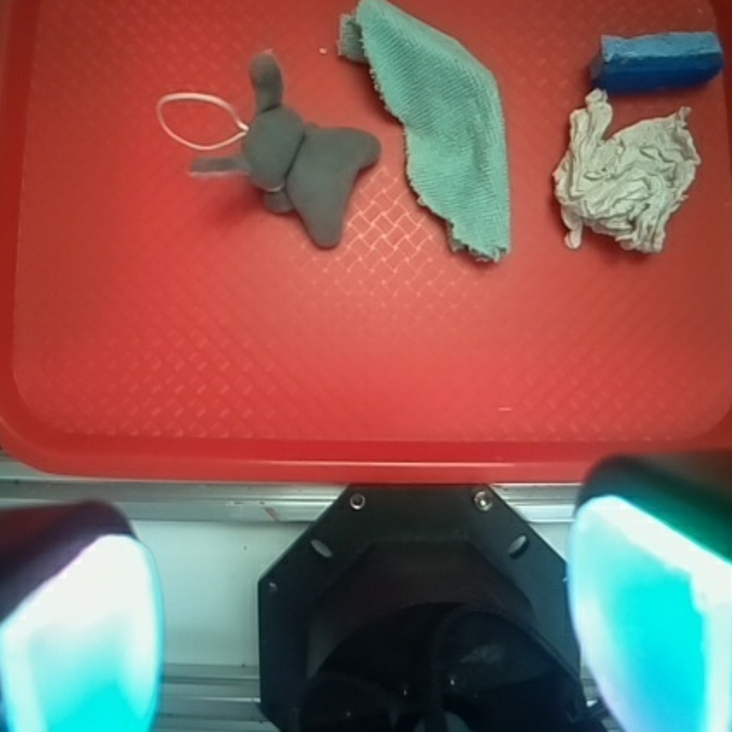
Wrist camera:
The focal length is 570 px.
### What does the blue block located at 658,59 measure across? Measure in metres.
~0.027 m

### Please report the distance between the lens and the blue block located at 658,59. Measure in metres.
~0.277 m

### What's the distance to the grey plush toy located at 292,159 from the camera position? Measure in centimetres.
~26.7 cm

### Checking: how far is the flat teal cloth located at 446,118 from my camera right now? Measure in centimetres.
~28.1 cm

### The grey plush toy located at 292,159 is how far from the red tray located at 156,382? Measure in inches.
~5.2 in

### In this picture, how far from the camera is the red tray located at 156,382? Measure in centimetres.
~29.4 cm

